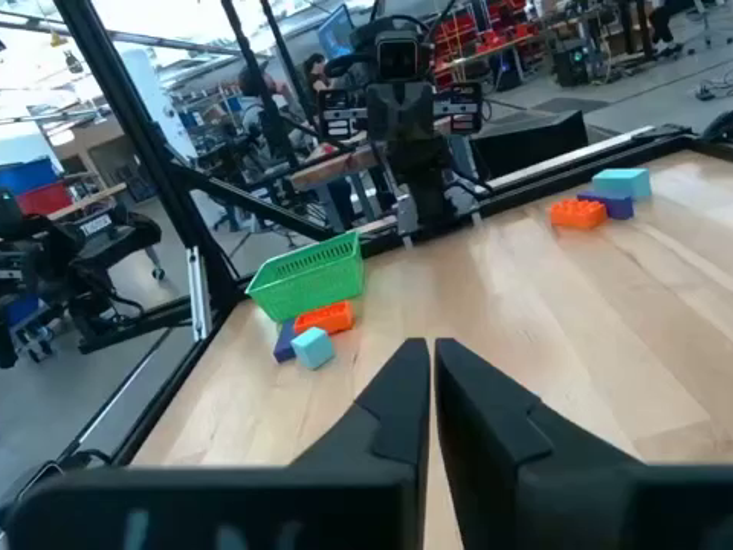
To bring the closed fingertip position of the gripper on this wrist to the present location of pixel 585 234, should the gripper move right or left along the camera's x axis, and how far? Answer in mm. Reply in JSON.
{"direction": "right", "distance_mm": 232}

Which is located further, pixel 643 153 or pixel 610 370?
pixel 643 153

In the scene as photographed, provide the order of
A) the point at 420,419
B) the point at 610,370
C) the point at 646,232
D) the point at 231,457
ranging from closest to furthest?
the point at 420,419 < the point at 610,370 < the point at 231,457 < the point at 646,232

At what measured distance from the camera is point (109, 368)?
3279mm

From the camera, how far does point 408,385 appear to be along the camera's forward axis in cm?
7.7

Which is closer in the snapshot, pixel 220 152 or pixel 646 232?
pixel 646 232

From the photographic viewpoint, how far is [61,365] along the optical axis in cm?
364.9

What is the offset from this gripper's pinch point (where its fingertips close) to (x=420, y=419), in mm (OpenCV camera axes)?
(-8, 2, -41)

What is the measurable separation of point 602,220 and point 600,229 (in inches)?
0.84

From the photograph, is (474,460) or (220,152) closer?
(474,460)

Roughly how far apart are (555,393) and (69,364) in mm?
4023

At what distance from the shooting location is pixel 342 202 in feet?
6.844

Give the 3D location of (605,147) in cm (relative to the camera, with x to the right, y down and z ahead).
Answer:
(37.7, -20.1, 75.9)

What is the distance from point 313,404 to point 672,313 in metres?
0.306

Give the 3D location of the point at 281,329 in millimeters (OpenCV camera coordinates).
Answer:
(-100, 64, 597)

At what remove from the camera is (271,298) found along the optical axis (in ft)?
2.118

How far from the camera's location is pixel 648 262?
0.448 m

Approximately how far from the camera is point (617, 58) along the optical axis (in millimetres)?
5439

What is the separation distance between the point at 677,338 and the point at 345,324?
326 mm

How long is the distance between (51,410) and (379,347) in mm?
3200

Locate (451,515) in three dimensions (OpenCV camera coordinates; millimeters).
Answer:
(50, 141, 288)

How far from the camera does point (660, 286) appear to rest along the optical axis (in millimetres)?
406

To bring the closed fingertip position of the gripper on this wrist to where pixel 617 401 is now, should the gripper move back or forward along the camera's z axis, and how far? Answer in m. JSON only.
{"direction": "forward", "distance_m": 0.202}

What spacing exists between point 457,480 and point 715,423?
10.28 inches

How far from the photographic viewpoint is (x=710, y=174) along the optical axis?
1.845 feet

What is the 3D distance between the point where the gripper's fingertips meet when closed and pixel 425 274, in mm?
516

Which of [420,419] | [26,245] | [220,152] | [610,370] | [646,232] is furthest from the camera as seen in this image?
[220,152]
